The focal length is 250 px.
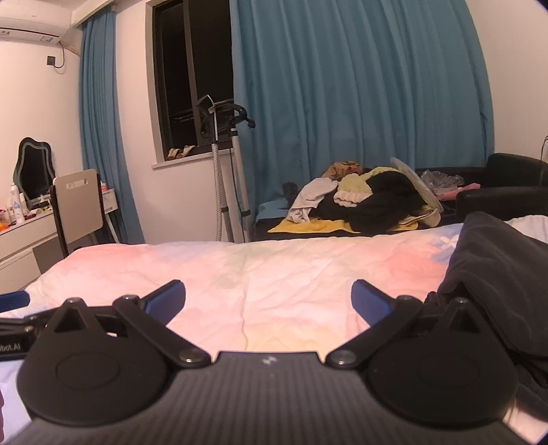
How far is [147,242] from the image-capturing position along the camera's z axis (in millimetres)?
1920

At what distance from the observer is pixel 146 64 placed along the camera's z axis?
1.514 meters

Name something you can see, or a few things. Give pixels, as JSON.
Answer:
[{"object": "dark garment", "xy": [496, 274]}]

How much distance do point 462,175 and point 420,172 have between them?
0.305 meters

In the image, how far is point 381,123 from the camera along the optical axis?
4.353ft

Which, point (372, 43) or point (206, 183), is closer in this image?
point (372, 43)

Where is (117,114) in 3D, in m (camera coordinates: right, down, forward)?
(-1.174, -0.836, 1.632)

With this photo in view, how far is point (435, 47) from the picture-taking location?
1.066 metres

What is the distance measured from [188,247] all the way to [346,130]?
118.7cm

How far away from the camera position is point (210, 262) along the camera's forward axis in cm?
52.4

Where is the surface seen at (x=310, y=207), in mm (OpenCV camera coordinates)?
(194, -63, 1157)

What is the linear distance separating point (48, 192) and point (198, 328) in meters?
1.808

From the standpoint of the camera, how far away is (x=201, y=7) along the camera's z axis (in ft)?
4.526

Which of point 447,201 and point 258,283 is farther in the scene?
point 447,201

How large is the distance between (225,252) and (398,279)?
0.360 m

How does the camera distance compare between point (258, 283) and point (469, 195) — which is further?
point (469, 195)

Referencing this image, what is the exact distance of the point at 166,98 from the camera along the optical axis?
5.517ft

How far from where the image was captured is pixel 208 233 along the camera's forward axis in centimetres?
179.1
